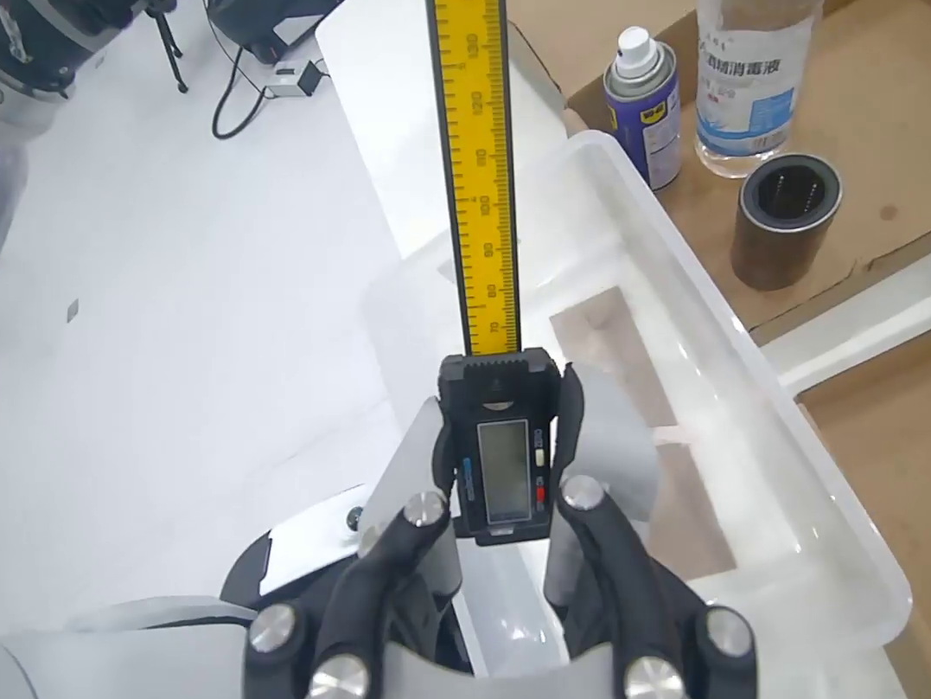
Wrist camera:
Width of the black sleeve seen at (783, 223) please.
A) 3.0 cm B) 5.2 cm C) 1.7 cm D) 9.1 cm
B)
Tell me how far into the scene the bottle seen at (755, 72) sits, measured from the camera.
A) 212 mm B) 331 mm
A)
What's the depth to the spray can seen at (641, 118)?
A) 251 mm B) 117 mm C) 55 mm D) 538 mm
A)
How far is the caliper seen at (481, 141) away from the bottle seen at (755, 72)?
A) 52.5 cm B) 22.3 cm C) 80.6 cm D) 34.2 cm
B)
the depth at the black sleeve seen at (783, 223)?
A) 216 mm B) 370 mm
A)
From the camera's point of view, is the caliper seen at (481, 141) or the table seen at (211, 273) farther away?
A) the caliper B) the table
B)
